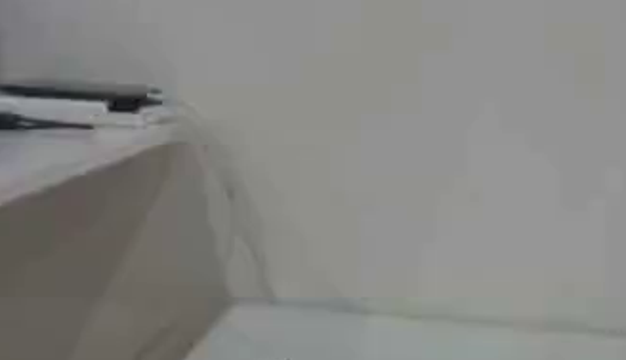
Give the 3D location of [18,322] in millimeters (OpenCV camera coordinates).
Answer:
(-361, 179, 817)

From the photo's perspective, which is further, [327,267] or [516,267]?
[327,267]

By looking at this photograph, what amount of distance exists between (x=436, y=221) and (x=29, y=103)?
0.43 meters

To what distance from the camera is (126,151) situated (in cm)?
60.1

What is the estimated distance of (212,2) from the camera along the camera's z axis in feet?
2.28

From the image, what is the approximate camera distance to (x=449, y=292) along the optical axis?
26.41 inches

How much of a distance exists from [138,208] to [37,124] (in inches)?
6.02

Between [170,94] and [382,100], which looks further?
[170,94]

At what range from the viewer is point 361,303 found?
69.7 cm

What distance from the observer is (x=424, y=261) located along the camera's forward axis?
2.209 ft

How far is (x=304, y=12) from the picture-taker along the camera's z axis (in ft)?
2.20

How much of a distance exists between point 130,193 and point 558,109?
0.48m

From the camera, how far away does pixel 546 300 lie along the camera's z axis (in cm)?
64.5

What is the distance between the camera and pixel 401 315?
0.68 metres

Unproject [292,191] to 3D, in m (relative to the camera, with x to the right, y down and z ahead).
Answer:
(-0.020, 0.014, 0.701)

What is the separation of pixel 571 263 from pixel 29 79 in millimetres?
632

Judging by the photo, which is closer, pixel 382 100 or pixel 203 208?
pixel 382 100

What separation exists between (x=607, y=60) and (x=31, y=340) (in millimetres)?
745

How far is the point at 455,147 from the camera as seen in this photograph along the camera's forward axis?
649mm

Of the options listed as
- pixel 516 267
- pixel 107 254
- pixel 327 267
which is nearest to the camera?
pixel 516 267

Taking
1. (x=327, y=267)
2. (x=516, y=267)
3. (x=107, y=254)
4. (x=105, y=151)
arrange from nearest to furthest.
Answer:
(x=105, y=151) < (x=516, y=267) < (x=327, y=267) < (x=107, y=254)

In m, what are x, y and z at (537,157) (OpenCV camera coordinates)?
(0.231, -0.024, 0.628)

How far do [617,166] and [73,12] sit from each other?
0.60 m
